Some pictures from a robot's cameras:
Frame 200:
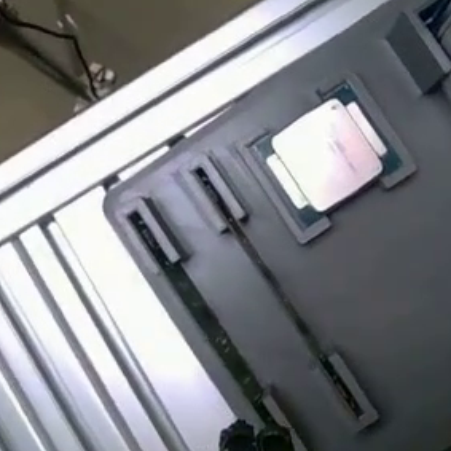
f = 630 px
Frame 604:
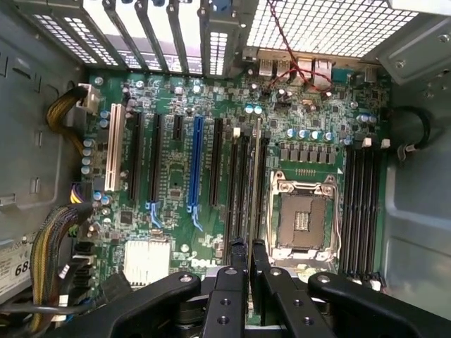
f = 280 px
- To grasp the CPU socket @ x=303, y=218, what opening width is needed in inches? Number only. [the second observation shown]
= 3.0
